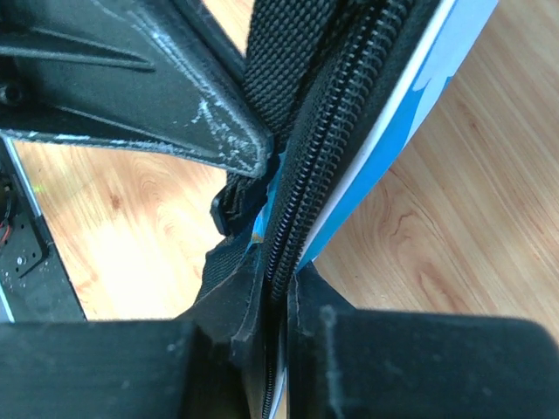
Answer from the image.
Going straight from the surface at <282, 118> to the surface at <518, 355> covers sixty-nine millimetres.
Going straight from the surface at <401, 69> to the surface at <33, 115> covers ninety-eight millimetres.
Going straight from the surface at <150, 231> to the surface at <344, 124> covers three hundred forty-eight millimetres.
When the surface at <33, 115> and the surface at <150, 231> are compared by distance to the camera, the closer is the surface at <33, 115>.
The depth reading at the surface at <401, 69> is seventy-two millimetres.
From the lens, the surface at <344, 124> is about seventy-eight millimetres away.
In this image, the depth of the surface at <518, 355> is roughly thirty-two millimetres.
